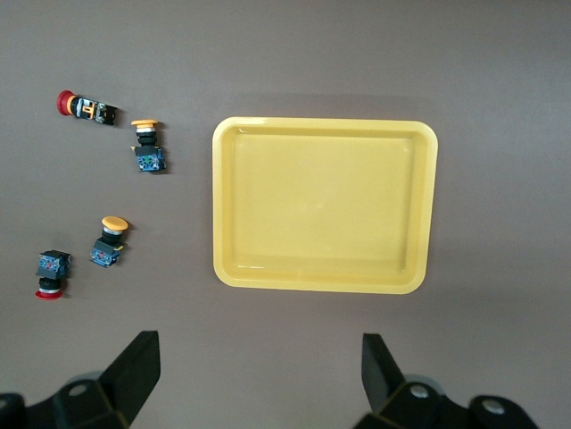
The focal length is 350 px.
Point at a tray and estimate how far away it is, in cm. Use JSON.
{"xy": [324, 200], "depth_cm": 55.1}
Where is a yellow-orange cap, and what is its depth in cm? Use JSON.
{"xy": [111, 222], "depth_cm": 55.8}
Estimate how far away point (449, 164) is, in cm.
53.0
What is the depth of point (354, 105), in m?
0.522
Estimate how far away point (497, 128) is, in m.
0.516
